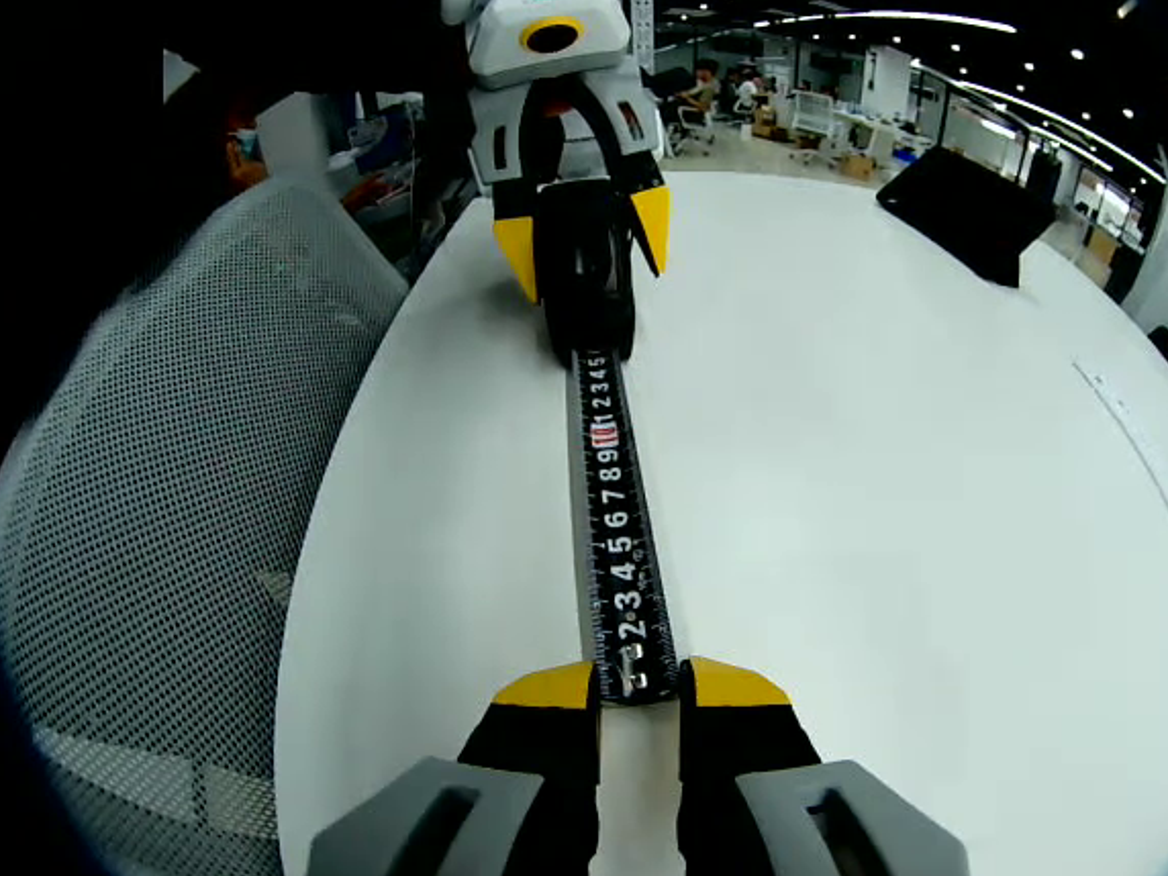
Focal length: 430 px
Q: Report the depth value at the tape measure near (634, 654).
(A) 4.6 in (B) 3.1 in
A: (A)
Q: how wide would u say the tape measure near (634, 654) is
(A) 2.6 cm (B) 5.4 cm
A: (A)
